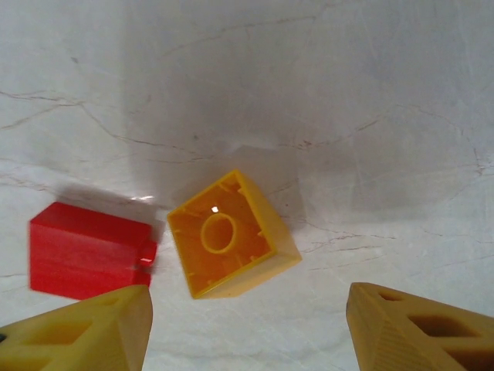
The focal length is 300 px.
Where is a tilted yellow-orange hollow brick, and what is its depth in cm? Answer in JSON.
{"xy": [228, 236], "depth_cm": 10.4}
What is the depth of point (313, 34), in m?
0.092
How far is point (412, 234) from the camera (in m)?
0.120
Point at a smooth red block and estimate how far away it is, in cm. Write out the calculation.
Pixel: (85, 251)
Edge pixels: (28, 242), (149, 269)
Apparent span = sqrt((149 - 28)**2 + (269 - 242)**2) = 124 px
Real span ~ 4.5 cm
Depth = focal length * real span / apparent span = 300 * 4.5 / 124 = 10.9 cm
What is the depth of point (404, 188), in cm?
11.2
